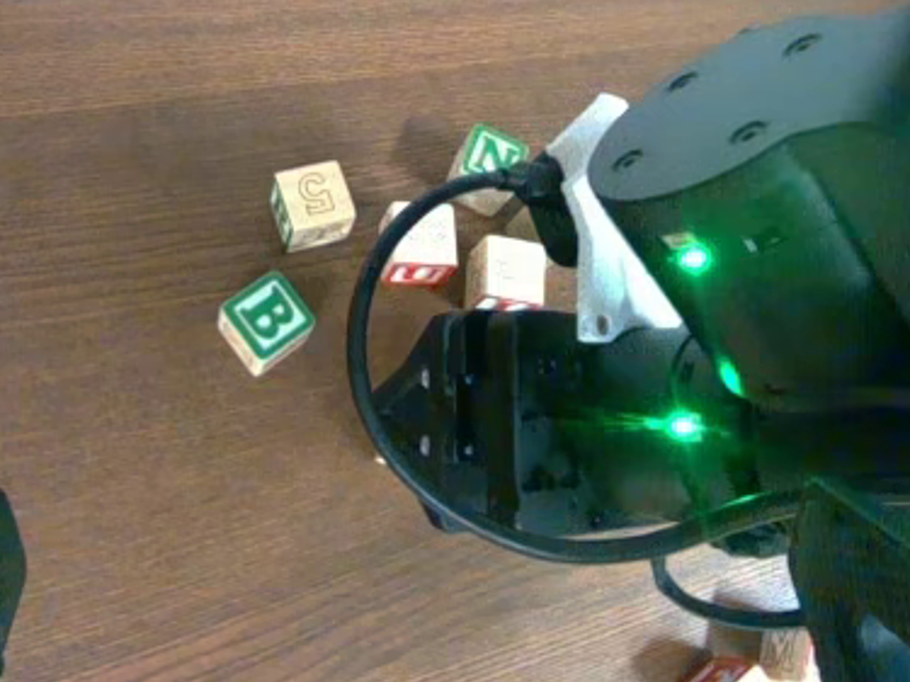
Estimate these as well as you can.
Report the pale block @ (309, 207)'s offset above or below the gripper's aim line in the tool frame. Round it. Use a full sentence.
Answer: The up/down move of the end effector in its own frame that lines it up with the pale block @ (309, 207) is 3 inches down.
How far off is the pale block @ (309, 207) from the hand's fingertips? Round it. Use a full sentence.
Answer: The straight-line distance between the gripper tips and the pale block @ (309, 207) is 11 inches.
